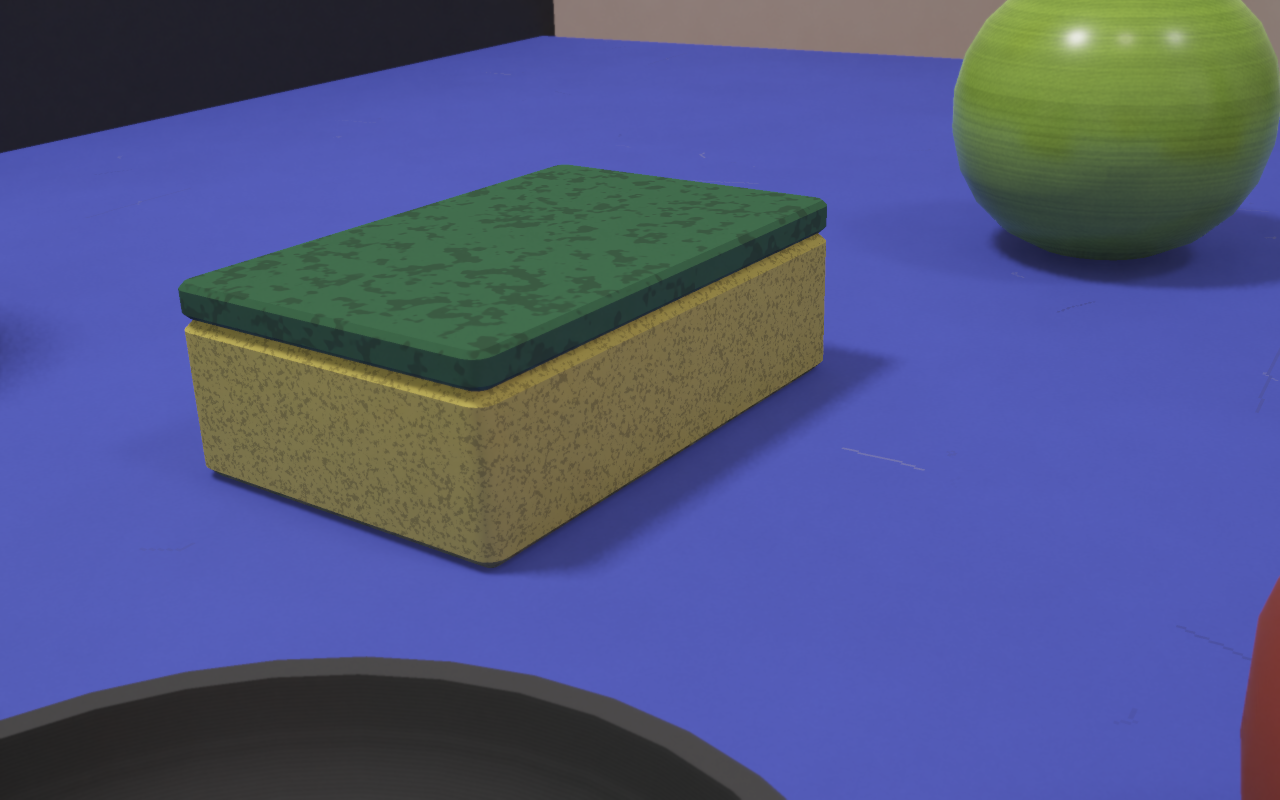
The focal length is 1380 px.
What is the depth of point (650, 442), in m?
0.224
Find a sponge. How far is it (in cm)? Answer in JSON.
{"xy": [504, 350], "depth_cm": 18.9}
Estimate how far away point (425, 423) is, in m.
0.195
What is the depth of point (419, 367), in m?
0.192
